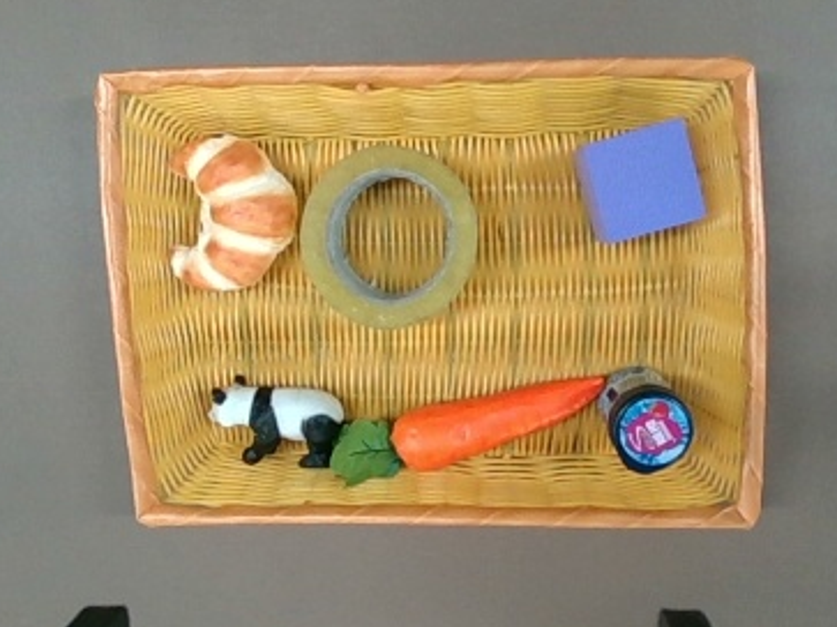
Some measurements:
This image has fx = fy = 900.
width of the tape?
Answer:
10.9 cm
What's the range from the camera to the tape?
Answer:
55.2 cm
